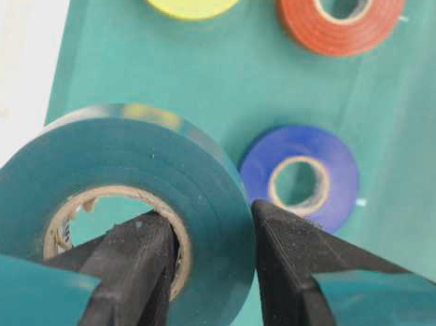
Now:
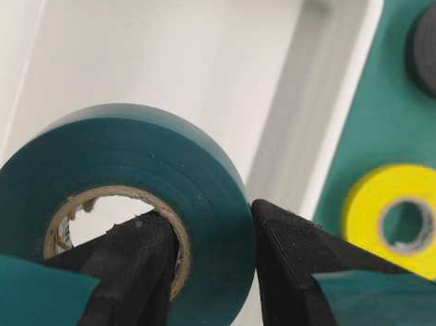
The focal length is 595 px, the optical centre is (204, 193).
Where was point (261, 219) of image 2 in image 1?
on the gripper
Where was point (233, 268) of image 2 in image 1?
moved
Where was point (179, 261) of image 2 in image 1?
moved
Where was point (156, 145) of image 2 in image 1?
moved
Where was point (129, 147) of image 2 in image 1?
moved
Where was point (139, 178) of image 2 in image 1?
moved
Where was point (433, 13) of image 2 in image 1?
out of view
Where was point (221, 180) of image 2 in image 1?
moved
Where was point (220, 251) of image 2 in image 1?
moved
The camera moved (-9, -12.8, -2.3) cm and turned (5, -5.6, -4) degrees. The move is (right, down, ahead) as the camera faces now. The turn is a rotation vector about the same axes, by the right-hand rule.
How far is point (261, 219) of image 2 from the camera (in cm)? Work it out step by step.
In image 1: it moves with the camera, so can't triangulate
Depth by eye ≈ 14.6 cm
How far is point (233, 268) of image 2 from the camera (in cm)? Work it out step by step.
In image 1: it moved, so can't triangulate
Depth by eye ≈ 15.2 cm
